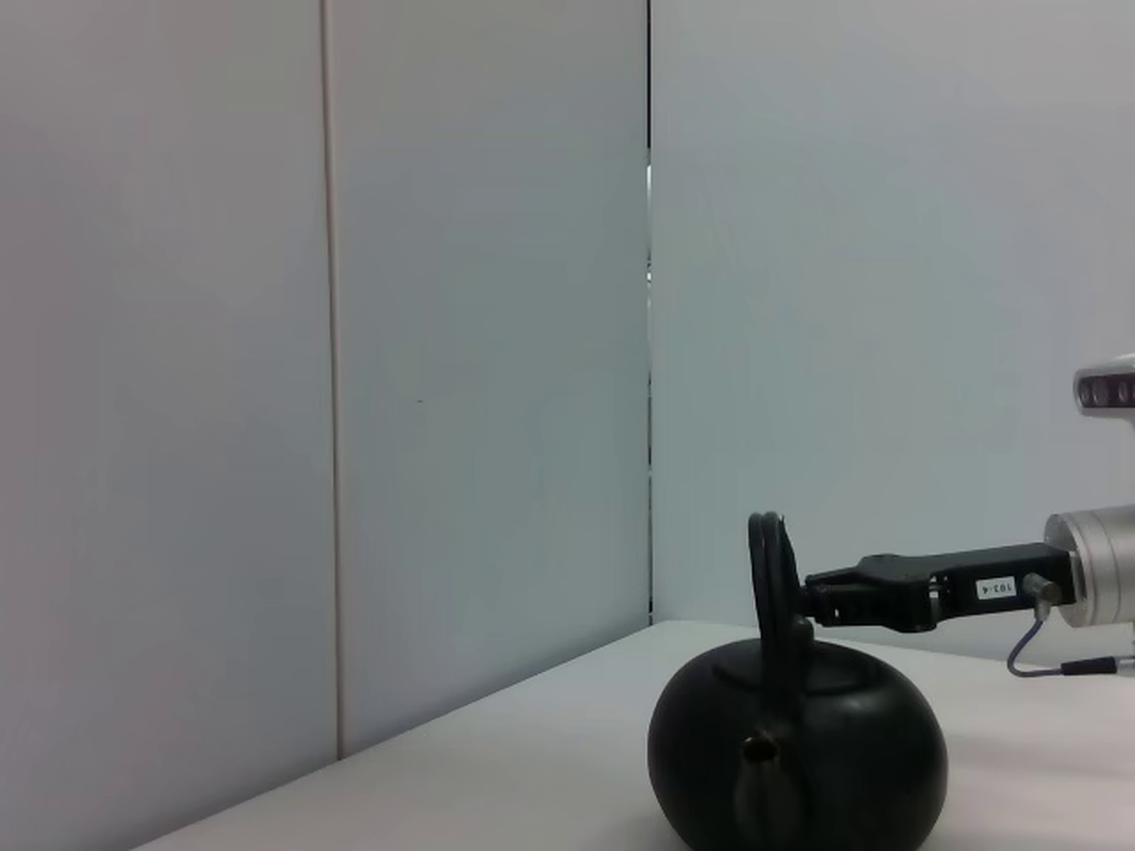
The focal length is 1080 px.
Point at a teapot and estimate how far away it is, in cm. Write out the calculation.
Pixel: (790, 743)
Opposite edges: (671, 682), (908, 682)
Size in the image = 908 - 671 = 237 px
Actual size: about 10.1 cm
Distance from the camera = focal length * actual size / size in the image = 1080 * 10.1 / 237 = 46.0 cm
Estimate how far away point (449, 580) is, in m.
0.72
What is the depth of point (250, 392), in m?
0.57
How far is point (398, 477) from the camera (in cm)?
67.1
